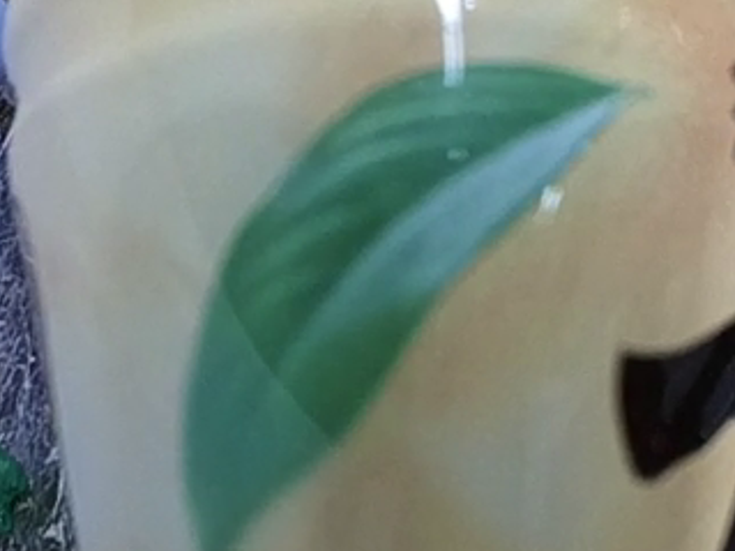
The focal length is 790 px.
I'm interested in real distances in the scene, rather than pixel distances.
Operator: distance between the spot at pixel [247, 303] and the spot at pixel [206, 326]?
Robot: Roughly 0.4 centimeters.
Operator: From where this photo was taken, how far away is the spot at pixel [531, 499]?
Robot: Roughly 5.4 centimeters.
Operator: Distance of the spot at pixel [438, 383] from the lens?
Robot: Roughly 5.4 centimeters.
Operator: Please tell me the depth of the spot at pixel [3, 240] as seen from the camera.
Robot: Roughly 60.6 centimeters.
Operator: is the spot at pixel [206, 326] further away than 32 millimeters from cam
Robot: Yes.
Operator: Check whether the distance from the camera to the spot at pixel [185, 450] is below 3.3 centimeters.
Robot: No.
